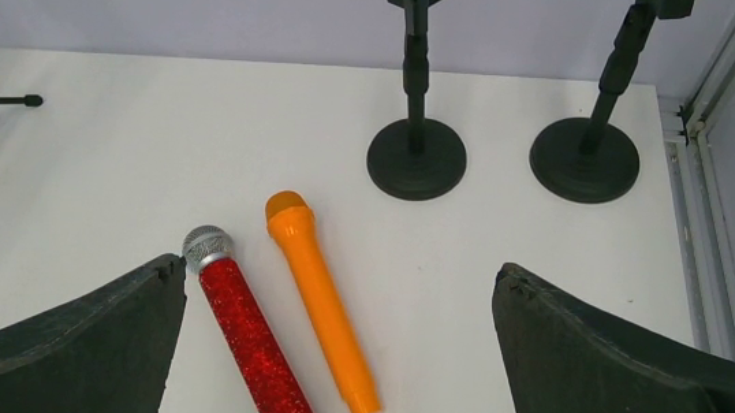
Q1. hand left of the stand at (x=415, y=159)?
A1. yes

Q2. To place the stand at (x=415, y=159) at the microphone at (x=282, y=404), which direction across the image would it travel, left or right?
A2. left

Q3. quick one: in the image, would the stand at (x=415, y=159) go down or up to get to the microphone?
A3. down

